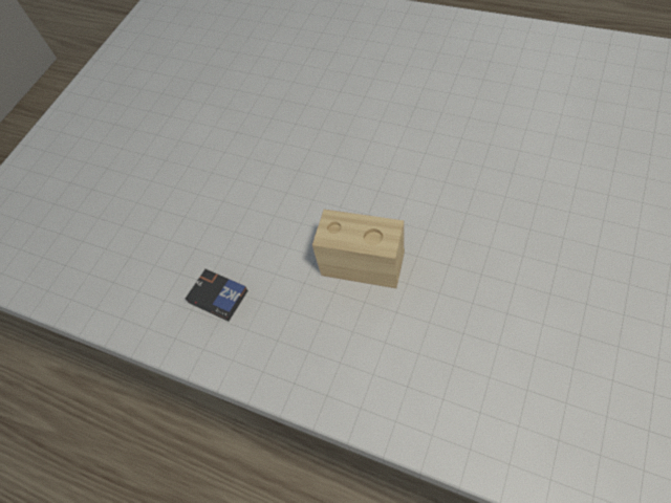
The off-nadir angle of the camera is 31°.
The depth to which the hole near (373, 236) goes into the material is 0.3 inches.
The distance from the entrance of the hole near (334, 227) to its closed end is 0.2 inches.
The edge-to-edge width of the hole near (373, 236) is 0.7 inches.
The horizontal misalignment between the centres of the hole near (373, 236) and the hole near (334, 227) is 1.6 inches.
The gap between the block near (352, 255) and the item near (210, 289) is 3.1 inches.
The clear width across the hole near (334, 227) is 0.5 inches.
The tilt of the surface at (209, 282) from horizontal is 0°.
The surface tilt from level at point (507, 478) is 0°.
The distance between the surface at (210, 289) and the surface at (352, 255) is 6.3 inches.
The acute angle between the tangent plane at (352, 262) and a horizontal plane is 90°.
